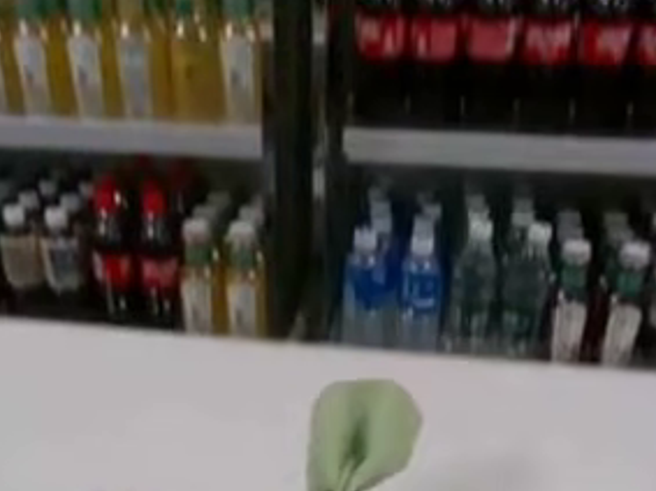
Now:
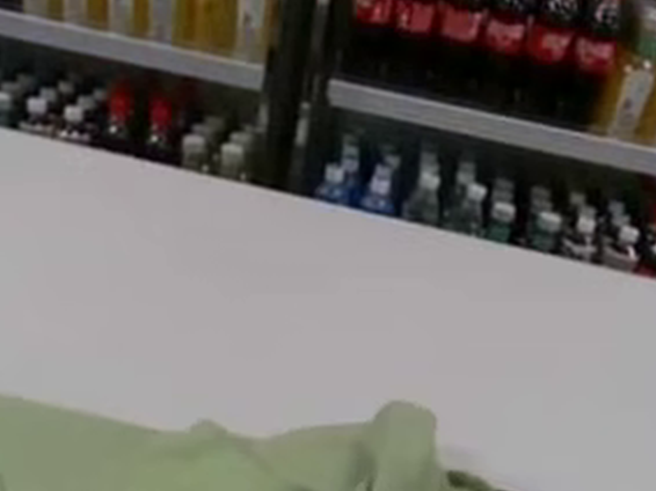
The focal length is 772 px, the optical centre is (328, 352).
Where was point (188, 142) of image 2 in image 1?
[190, 229]
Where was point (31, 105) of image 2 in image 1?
[8, 217]
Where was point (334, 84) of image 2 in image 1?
[350, 135]
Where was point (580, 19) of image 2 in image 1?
[640, 6]
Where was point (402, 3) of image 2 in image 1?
[416, 26]
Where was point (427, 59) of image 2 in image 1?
[457, 85]
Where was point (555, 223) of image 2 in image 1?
[641, 257]
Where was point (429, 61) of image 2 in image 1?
[461, 87]
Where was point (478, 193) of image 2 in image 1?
[541, 234]
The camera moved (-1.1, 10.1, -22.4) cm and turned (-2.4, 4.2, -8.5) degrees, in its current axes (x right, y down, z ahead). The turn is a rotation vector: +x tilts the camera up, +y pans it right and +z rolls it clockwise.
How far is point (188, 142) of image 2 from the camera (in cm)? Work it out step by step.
Same point in image 1: (190, 229)
Lens distortion: small
Corrected for the turn = (190, 229) rotated by (2.4, -4.2, 8.5) degrees = (152, 170)
Parallax in x = 152 - 188 = -36 px
Pixels from centre = 152 - 328 = -176 px
Depth = (focal length * move right - pixels from centre * move ahead) / parallax = (772 * (-1.1) - (-176) * (-22.4)) / (-36) = (-849.2 - 3942.4) / (-36) = -4791.6 / (-36) = 133.1 cm
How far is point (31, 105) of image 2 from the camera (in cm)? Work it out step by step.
Same point in image 1: (8, 217)
Lens distortion: small
Corrected for the turn = (8, 217) rotated by (2.4, -4.2, 8.5) degrees = (-37, 126)
Parallax in x = -37 - 31 = -68 px
Pixels from centre = -37 - 328 = -365 px
Depth = (focal length * move right - pixels from centre * move ahead) / parallax = (772 * (-1.1) - (-365) * (-22.4)) / (-68) = (-849.2 - 8176) / (-68) = -9025.2 / (-68) = 132.7 cm
